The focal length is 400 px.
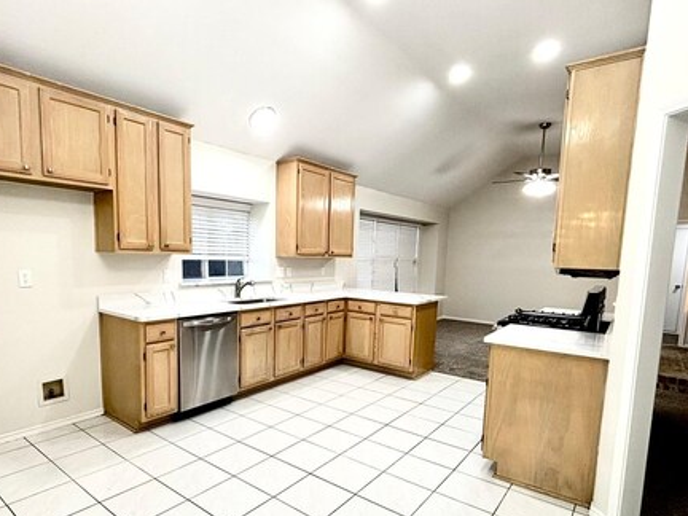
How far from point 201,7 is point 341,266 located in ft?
11.7

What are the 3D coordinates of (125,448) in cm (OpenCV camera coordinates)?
(-154, 134, 254)

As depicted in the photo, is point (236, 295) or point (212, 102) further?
point (236, 295)

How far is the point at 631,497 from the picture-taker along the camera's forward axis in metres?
2.02

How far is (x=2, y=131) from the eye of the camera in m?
2.34

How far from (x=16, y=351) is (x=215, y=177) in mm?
2267

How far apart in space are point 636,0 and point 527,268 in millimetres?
5212

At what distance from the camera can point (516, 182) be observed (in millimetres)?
7878

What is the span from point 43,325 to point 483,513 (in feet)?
10.4

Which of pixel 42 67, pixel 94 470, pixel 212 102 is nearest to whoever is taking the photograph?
pixel 94 470

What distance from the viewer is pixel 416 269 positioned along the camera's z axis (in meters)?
8.45

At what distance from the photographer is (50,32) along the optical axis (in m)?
2.51

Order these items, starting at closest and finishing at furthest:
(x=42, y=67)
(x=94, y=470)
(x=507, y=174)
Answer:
1. (x=94, y=470)
2. (x=42, y=67)
3. (x=507, y=174)

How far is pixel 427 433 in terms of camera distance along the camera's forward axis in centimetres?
305

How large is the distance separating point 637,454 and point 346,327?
3260 millimetres

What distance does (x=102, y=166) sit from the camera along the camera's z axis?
9.27ft

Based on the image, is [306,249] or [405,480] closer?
[405,480]

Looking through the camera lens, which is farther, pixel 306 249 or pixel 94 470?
pixel 306 249

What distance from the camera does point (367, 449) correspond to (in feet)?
8.92

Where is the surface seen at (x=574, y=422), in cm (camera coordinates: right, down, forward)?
(130, 96, 231)

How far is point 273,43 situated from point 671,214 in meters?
2.85

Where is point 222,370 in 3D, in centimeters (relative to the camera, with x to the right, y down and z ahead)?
(-107, 99, 331)

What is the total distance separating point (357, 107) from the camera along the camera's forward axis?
14.9 feet
